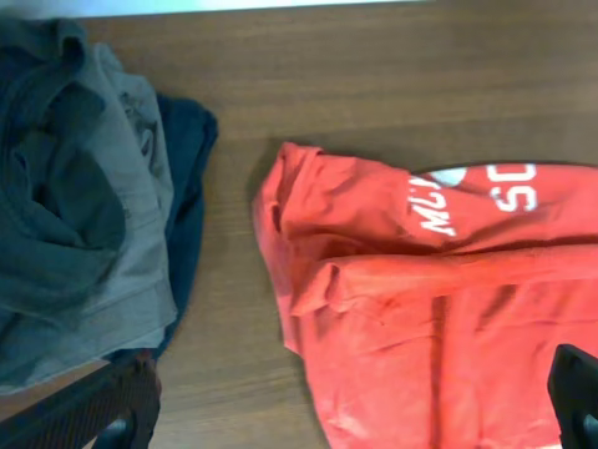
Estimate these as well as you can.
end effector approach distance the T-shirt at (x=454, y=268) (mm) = 274
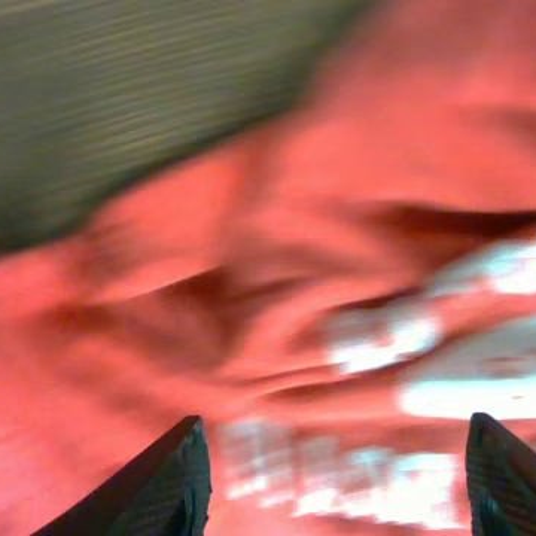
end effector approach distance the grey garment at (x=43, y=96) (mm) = 115
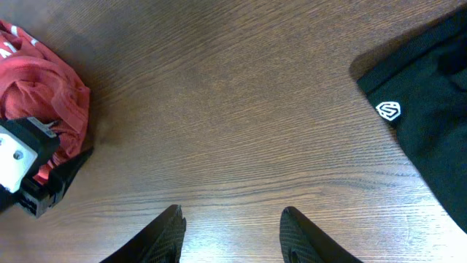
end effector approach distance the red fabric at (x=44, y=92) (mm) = 222
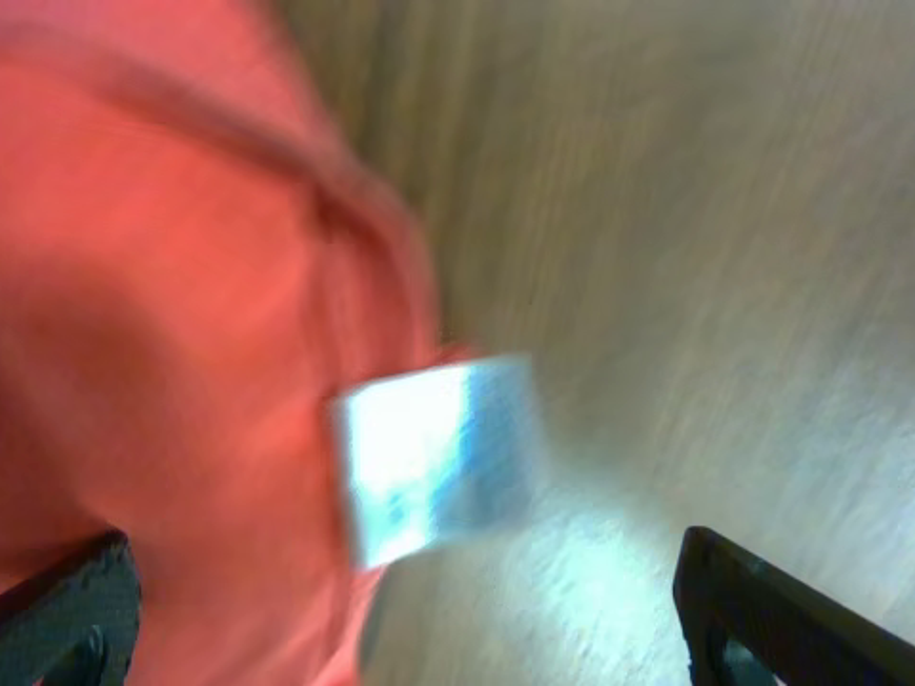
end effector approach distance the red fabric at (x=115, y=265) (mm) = 41
